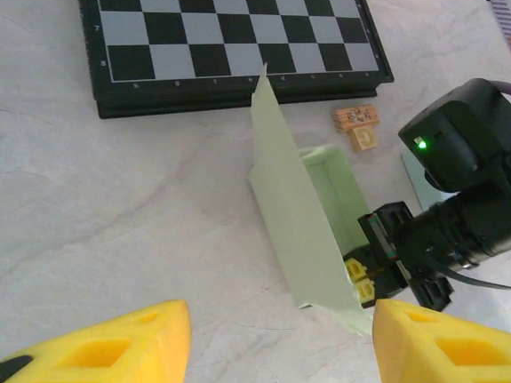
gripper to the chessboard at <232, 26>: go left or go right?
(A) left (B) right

A

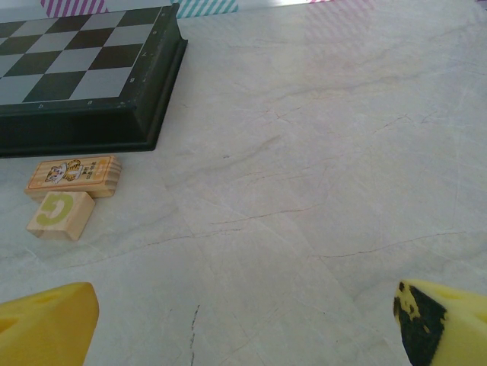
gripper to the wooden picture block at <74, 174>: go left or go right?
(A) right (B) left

B

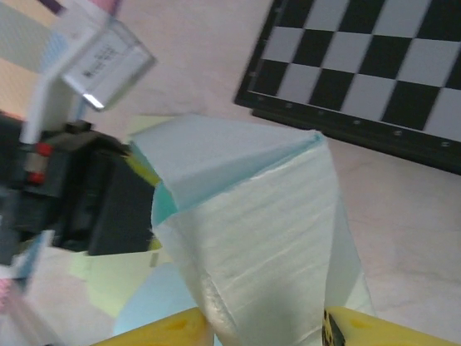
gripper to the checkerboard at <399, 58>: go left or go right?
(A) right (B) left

A

